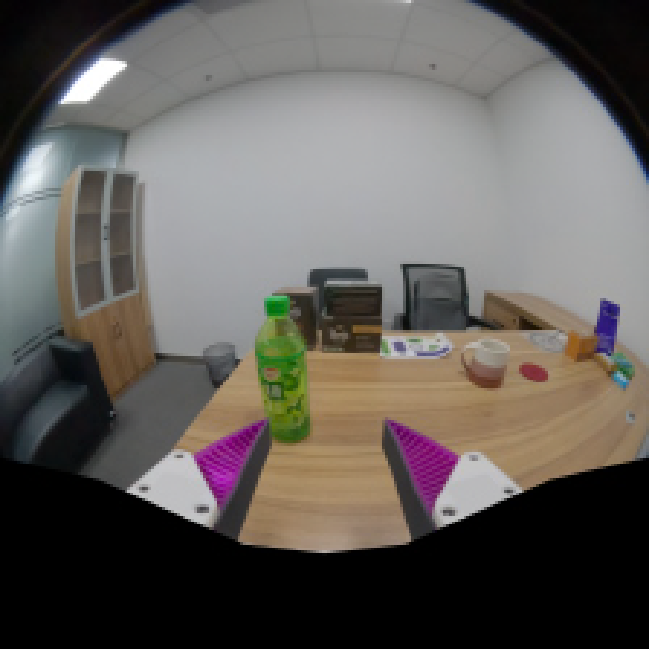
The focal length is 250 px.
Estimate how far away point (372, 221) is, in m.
1.69
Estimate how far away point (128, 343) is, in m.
1.75
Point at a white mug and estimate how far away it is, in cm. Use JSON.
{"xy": [488, 369], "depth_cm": 40.9}
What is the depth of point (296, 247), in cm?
178.9
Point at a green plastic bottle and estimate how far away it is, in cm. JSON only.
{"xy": [279, 349], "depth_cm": 28.4}
